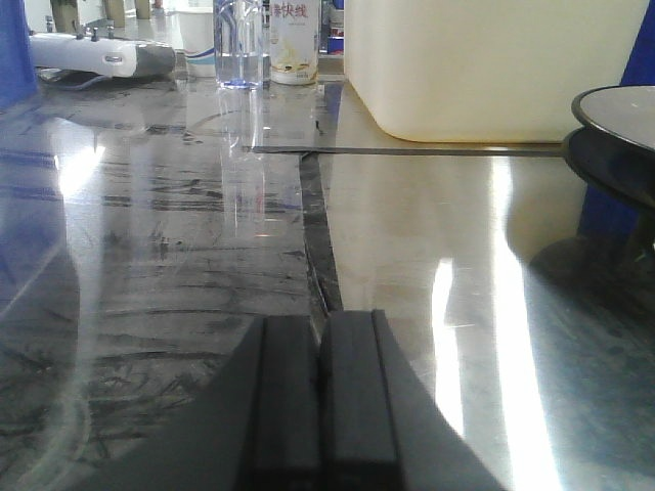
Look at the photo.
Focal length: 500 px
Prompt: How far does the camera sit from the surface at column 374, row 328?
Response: Approx. 97 mm.

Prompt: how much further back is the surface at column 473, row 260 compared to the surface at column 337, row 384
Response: Approx. 203 mm.

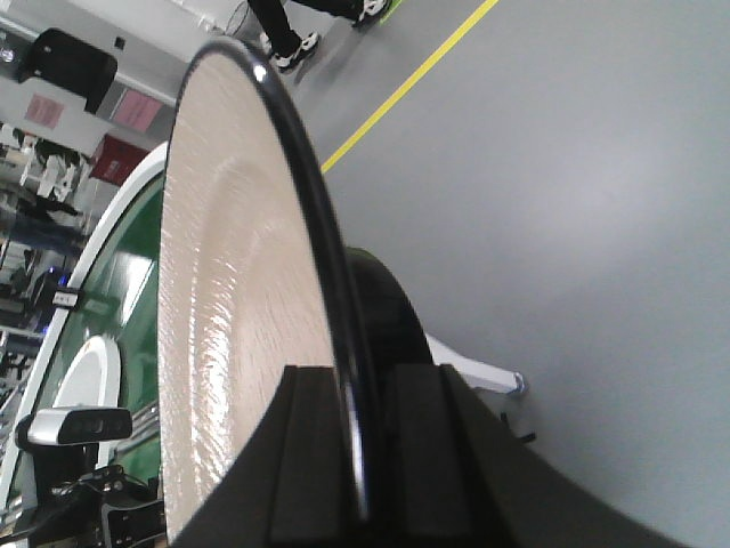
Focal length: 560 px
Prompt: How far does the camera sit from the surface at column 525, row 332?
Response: Approx. 1420 mm.

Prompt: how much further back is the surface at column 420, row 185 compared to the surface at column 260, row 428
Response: Approx. 1860 mm.

